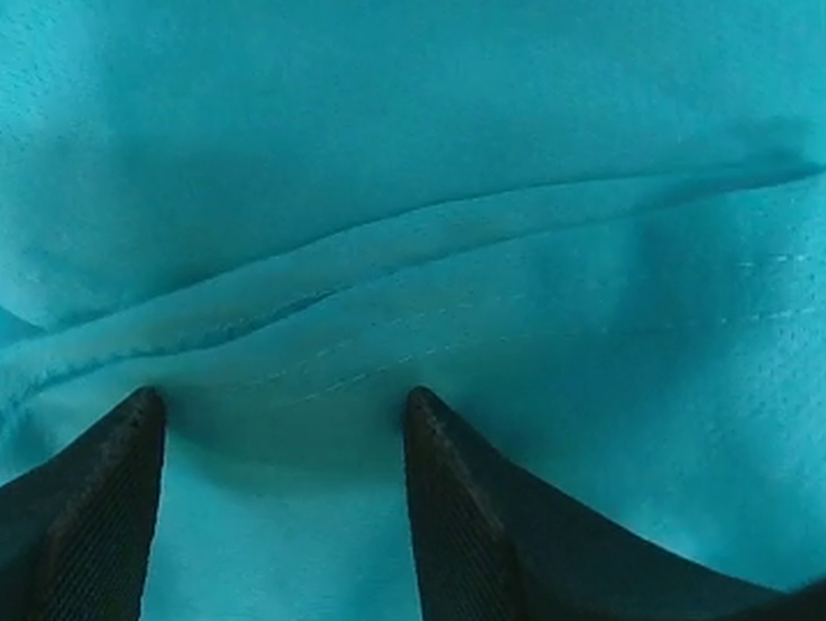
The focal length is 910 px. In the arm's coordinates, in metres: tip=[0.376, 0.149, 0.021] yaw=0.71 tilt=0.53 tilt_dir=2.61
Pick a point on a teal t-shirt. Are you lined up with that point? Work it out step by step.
Teal t-shirt: pixel (381, 31)
Going straight down, the gripper lands at: (280, 408)
Offset right in the image ≈ 0.014 m
Offset up in the image ≈ 0.061 m
Image right, in the arm's axes = (cos(yaw), sin(yaw)) = (cos(0.71), sin(0.71)) = (0.758, 0.652)
Image up, in the arm's axes = (-sin(yaw), cos(yaw)) = (-0.652, 0.758)
Move = offset right * image right + offset up * image up = 0.014 * (0.758, 0.652) + 0.061 * (-0.652, 0.758) = (-0.029, 0.055) m
Target = tip + move = (0.376, 0.149) + (-0.029, 0.055) = (0.347, 0.204) m
Length of the move = sqrt((-0.029)^2 + 0.055^2) = 0.062 m
Lined up (within 0.02 m)? 0.062 >= 0.02, so no
